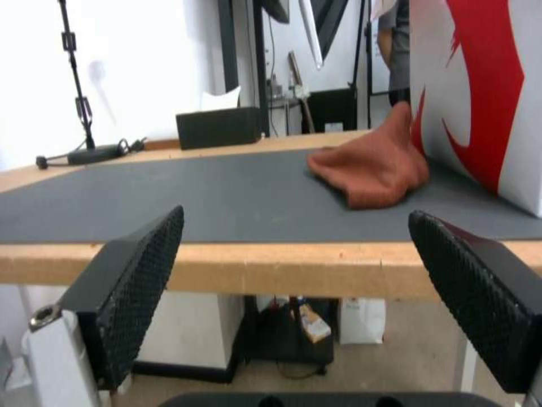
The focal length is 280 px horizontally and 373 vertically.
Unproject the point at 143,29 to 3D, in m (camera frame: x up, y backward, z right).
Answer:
(0.425, -0.889, -0.411)

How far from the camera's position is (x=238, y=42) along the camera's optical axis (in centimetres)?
107.9

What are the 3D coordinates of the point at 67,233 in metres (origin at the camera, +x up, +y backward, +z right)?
(-0.023, -0.287, -0.213)

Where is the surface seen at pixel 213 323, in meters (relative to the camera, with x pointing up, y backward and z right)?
(-0.351, -1.078, -0.222)

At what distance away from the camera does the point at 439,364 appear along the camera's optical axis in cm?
107.8

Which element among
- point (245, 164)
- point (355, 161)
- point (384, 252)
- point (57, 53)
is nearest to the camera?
point (384, 252)

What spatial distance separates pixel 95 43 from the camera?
932 mm

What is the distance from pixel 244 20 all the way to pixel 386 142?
1.011m

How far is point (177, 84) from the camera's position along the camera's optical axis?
35.25 inches

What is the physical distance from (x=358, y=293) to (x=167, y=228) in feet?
0.468

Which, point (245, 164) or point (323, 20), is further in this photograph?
point (323, 20)

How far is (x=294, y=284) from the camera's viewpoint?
20.3 centimetres

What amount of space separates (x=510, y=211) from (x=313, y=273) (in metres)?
0.178

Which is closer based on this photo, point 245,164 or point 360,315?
point 245,164

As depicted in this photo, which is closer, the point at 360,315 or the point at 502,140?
the point at 502,140

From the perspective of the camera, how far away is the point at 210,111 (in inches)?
30.79

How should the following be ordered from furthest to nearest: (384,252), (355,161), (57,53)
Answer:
(57,53) > (355,161) > (384,252)

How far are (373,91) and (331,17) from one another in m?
1.229

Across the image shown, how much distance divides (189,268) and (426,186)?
256 mm

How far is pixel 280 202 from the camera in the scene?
0.309 meters

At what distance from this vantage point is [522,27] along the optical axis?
222 millimetres

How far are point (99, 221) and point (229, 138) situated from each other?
0.511 m

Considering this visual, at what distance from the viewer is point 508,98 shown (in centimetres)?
23.8
